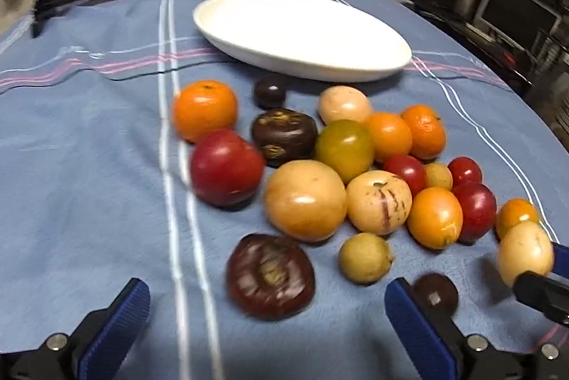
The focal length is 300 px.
Input: Give me the width of the dark wrinkly fruit at <270, 274>, please. Use m. A rough figure will do.
Output: 0.04 metres.
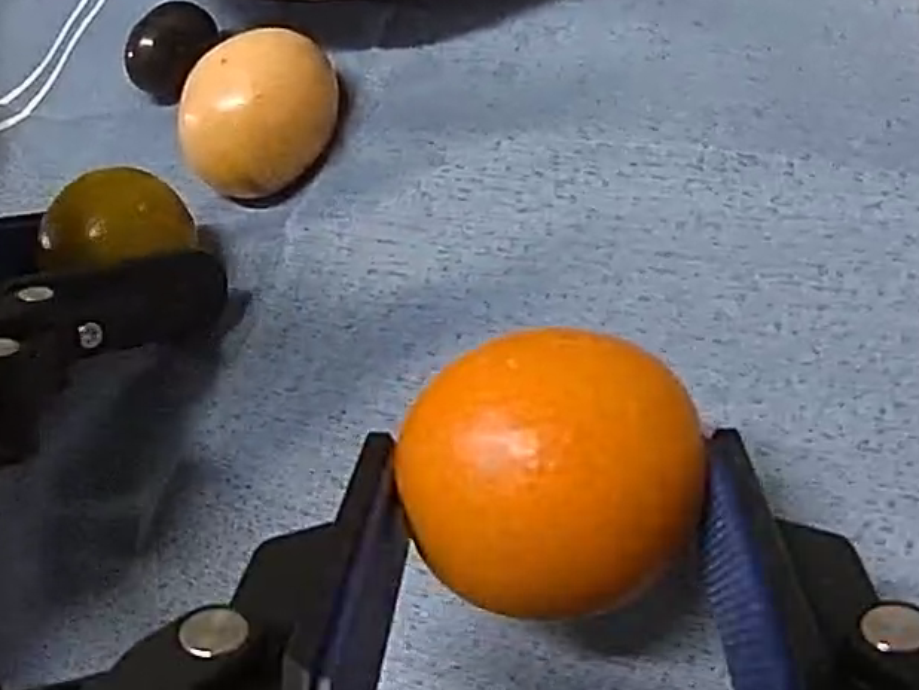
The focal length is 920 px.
Input: Give me the width of the tan round fruit at <260, 97>, please. Use m. A rough figure will do.
Output: 0.04 metres.
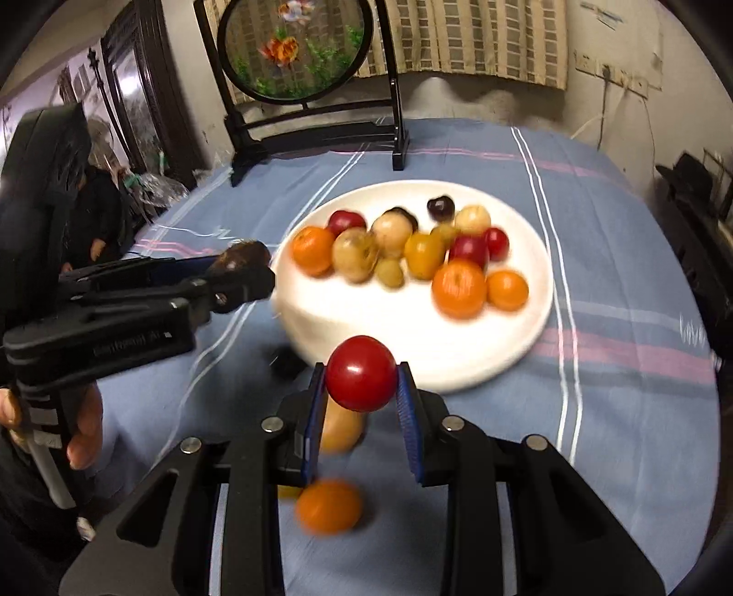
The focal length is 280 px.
Input: Give me the width of the red round fruit at <360, 369>, please. Use m. A rough figure will do.
Output: 0.03 metres.
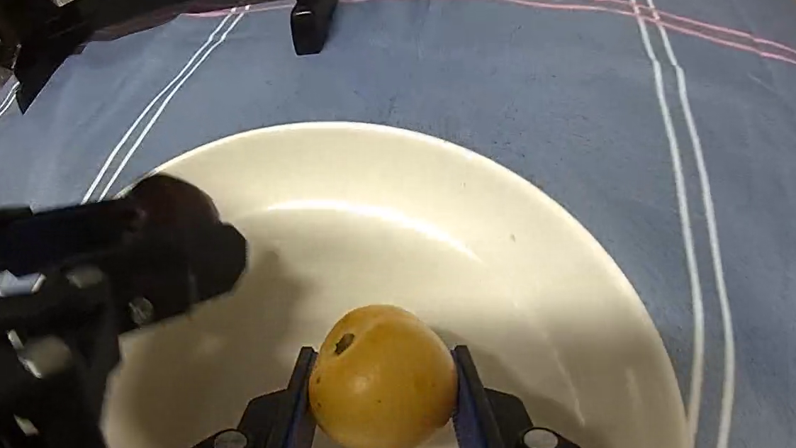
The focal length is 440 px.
Input: Give me the width of the yellow fruit at <383, 379>, please. Use m. A rough figure will do.
Output: 0.03 metres.
